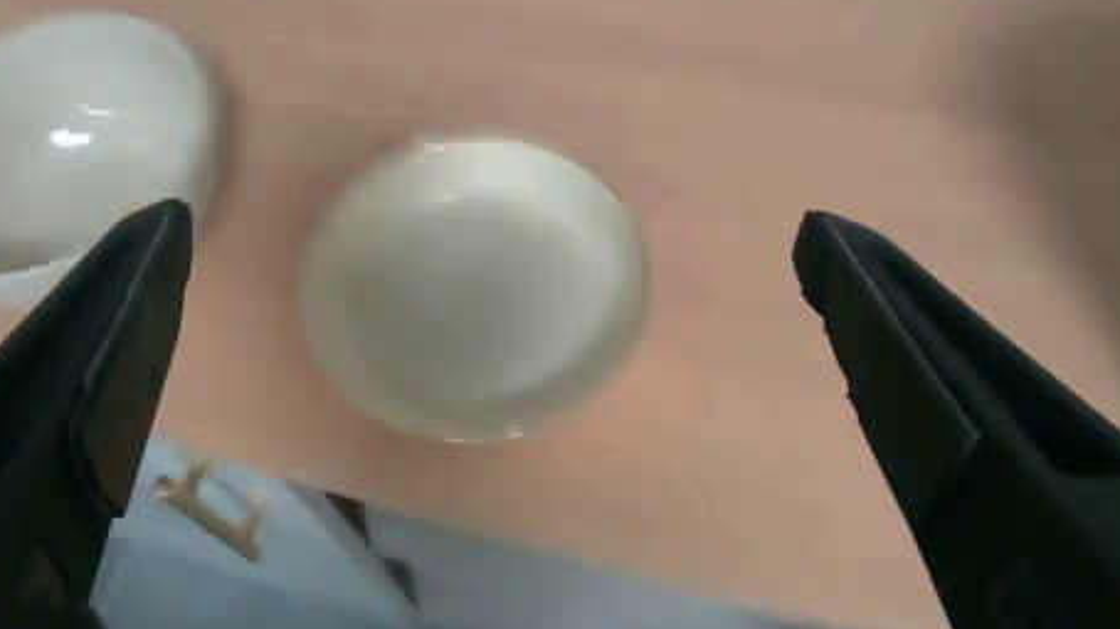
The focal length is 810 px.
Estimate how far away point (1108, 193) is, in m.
0.34
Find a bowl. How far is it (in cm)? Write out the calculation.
Position in the image: (474, 265)
Edge pixels: (299, 289), (647, 289)
Size in pixels = 647 − 299 = 348 px
Physical size ≈ 14.7 cm
Depth = focal length × physical size ÷ size in pixels = 810 × 14.7 ÷ 348 = 34.2 cm
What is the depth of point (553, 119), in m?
0.39
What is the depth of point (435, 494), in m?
0.30
